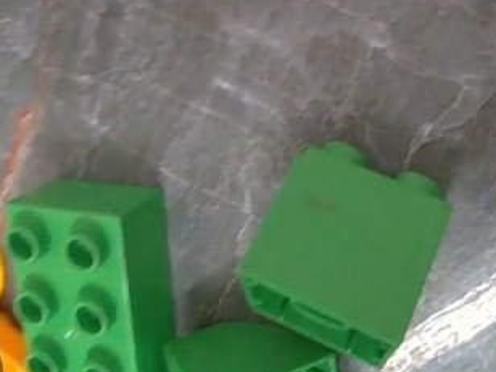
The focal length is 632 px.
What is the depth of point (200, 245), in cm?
15.3
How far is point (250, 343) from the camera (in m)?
0.14
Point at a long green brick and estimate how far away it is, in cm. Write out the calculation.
Location: (86, 311)
Endpoints: (22, 325), (173, 313)
Size in the image = sqrt((173 - 22)^2 + (325 - 313)^2) = 151 px
Real size ≈ 3.5 cm
Distance from the camera = focal length * real size / size in the image = 632 * 3.5 / 151 = 14.6 cm
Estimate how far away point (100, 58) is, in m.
0.15
